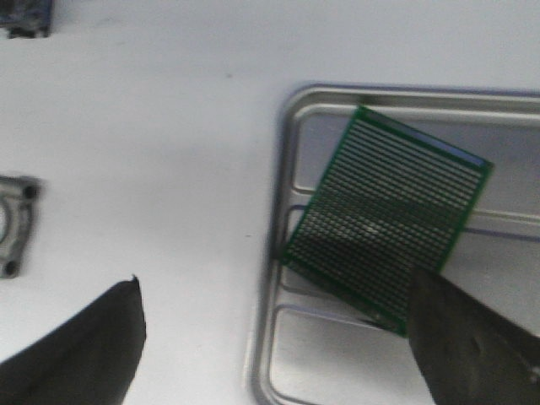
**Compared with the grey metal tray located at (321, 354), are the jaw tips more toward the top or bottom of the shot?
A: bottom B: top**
B

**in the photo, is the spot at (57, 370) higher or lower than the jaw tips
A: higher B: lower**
B

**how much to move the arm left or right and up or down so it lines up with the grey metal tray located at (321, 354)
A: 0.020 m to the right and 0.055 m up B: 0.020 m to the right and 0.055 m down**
B

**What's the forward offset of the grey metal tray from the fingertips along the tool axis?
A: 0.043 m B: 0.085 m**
A

